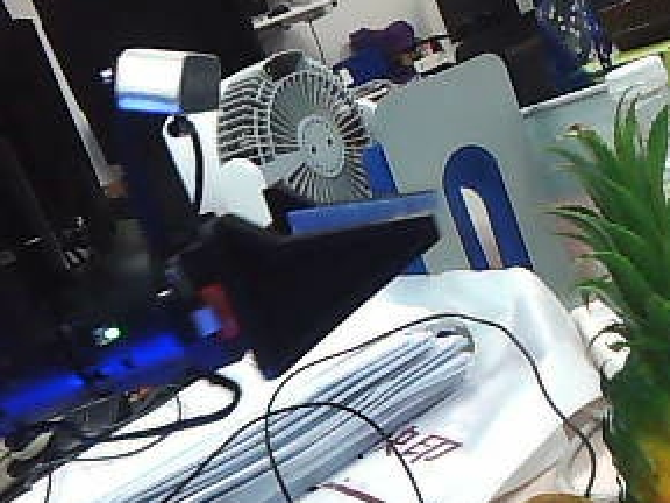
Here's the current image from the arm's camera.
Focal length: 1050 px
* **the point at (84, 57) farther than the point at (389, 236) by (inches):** 58
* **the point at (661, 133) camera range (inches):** 16
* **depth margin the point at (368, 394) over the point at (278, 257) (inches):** 13
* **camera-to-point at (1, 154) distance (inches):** 18
